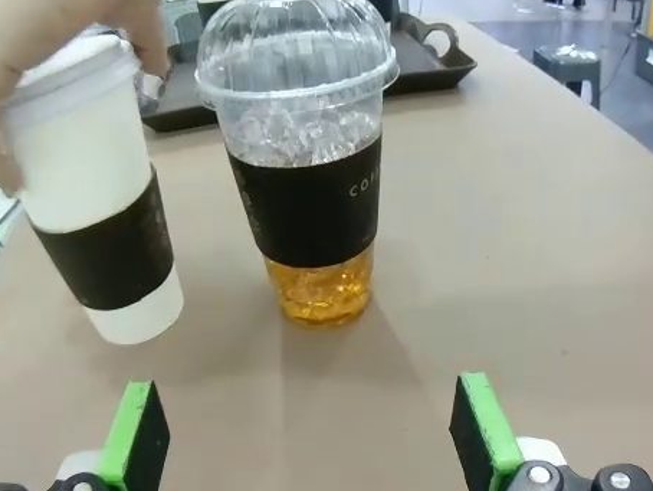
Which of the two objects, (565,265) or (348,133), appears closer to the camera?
(348,133)

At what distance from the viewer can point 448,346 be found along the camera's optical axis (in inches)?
10.67

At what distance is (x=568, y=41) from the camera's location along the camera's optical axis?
3.502 metres

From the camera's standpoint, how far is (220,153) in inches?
18.93

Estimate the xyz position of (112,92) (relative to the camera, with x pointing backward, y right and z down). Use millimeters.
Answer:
(-214, -96, -67)

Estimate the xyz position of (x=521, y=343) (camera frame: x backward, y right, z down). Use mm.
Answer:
(-265, 104, 54)

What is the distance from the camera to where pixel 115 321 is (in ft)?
0.926

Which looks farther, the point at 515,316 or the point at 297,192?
the point at 515,316

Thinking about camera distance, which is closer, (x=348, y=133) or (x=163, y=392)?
(x=348, y=133)

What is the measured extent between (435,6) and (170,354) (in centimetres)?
484.7

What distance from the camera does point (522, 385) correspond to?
0.798 feet

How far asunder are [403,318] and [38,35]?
23.1cm

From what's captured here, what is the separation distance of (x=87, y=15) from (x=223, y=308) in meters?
0.192

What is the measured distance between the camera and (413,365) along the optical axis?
0.865ft

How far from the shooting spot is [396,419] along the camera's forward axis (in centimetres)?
23.8

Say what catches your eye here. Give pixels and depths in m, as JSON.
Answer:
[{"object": "upright dome-lidded cup", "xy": [309, 157], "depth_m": 0.215}, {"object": "tabletop", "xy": [550, 244], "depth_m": 0.328}, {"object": "paper cup", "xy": [104, 228], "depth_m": 0.243}]

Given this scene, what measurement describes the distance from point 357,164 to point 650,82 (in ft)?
11.030

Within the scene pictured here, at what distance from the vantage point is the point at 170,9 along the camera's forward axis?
2031 millimetres
